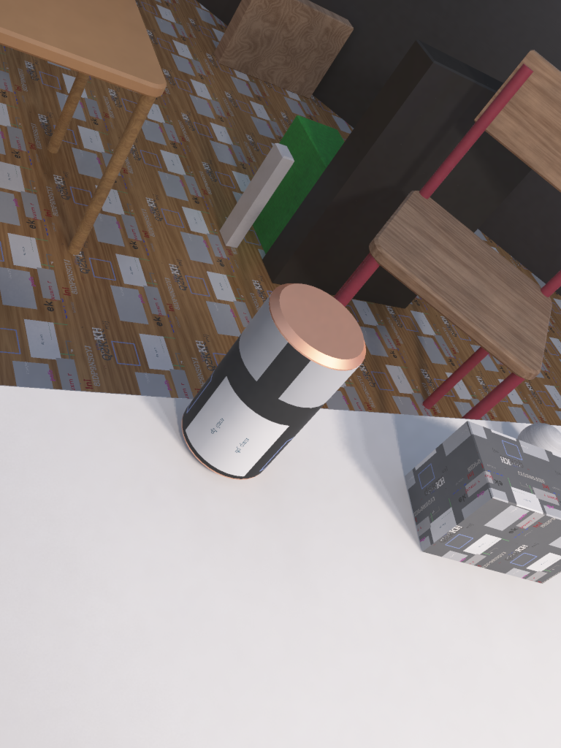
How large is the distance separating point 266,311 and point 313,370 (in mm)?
43

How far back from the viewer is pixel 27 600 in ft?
1.196

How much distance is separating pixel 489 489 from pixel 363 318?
1.755 metres

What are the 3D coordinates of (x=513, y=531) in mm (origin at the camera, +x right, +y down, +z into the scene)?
(163, 110, 527)

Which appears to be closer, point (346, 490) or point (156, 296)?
point (346, 490)

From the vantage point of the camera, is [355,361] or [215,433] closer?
[355,361]

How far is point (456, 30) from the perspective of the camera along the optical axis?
9.485ft

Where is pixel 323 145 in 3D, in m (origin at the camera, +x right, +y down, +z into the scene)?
(0.119, -0.623, 2.054)

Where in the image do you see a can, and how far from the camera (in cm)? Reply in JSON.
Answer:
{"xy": [272, 380], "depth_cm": 42.5}

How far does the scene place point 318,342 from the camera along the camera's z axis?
1.362 feet

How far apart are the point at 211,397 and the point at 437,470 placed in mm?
191

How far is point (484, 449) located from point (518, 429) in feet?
0.723

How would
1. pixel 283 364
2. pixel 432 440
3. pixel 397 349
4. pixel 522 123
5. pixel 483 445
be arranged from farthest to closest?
1. pixel 397 349
2. pixel 522 123
3. pixel 432 440
4. pixel 483 445
5. pixel 283 364

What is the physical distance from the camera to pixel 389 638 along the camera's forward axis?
47.1cm

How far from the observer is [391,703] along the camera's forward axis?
1.442ft

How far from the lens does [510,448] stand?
54.5 cm

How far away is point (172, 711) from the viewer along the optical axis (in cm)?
36.7

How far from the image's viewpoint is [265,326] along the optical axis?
42.0 cm
